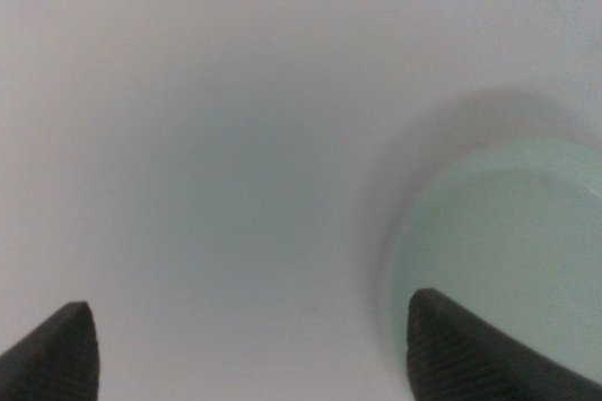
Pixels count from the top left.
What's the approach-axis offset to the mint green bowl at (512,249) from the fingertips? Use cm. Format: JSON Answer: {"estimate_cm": 17.6}
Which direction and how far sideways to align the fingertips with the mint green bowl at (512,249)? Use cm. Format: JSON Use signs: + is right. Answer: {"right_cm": 16.0}
